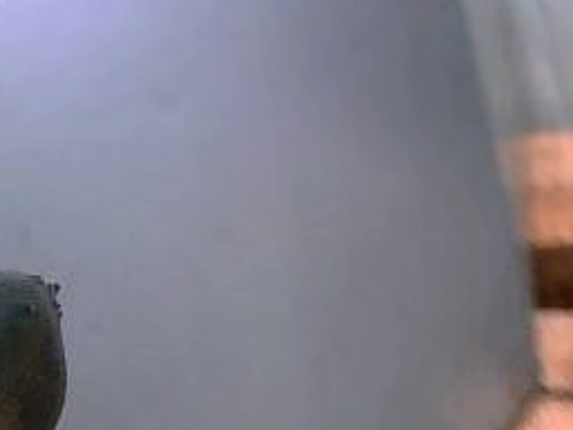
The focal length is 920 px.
The estimated depth of point <30, 95> from the camera is 0.388 m.
Behind point <151, 95>, at a greater camera distance, sits point <565, 354>, by 0.382 m.
Measured from the camera, point <180, 101> sits behind point <25, 16> by 0.069 m.
